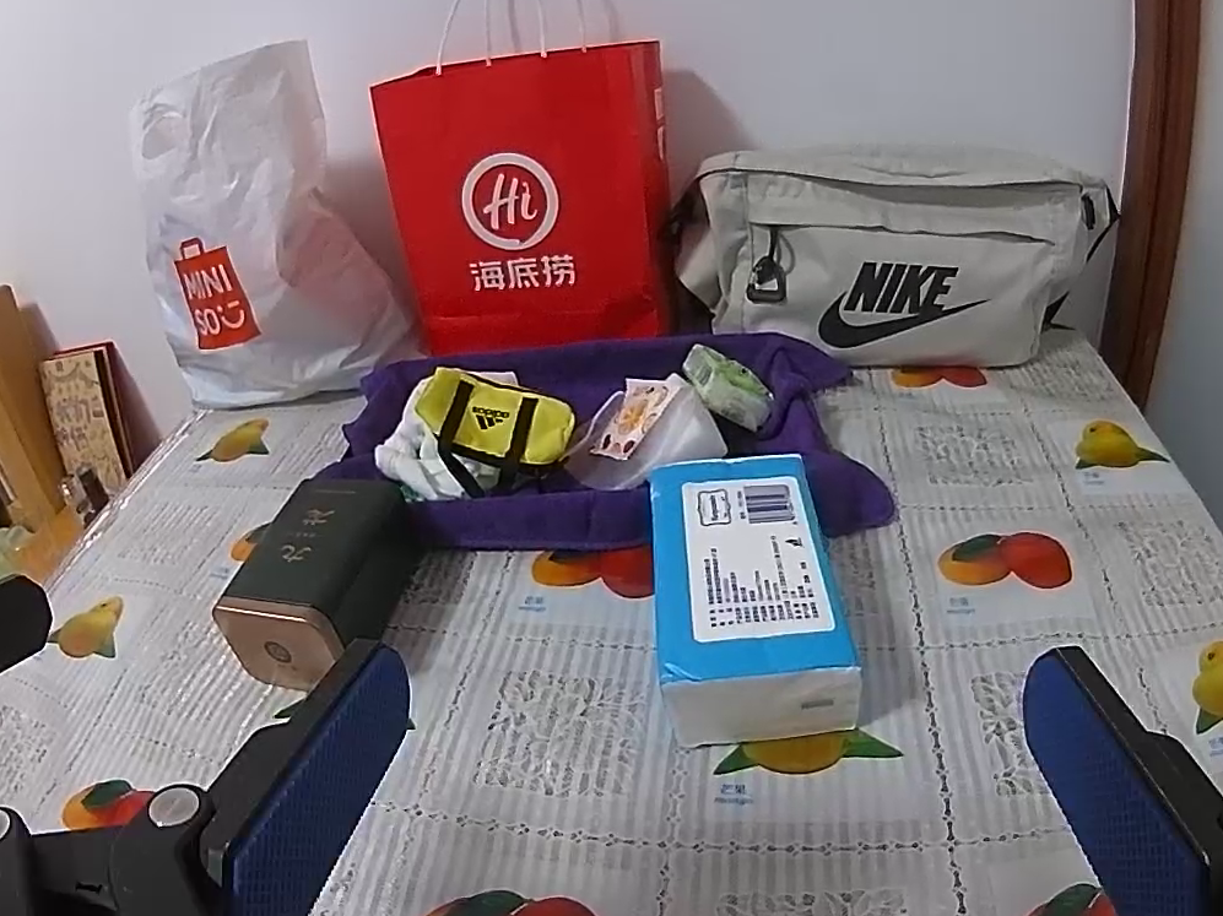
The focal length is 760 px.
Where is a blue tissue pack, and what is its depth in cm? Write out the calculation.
Pixel: (752, 639)
Edge pixels: (654, 608), (835, 588)
Size in the image = √((835 − 654)² + (608 − 588)²) = 182 px
True size ≈ 8.6 cm
Depth = focal length × true size ÷ size in the image = 760 × 8.6 ÷ 182 = 35.9 cm
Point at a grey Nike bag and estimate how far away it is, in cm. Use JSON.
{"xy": [882, 256], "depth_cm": 59.3}
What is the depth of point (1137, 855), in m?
0.07
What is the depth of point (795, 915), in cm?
26.6
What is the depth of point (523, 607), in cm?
42.8
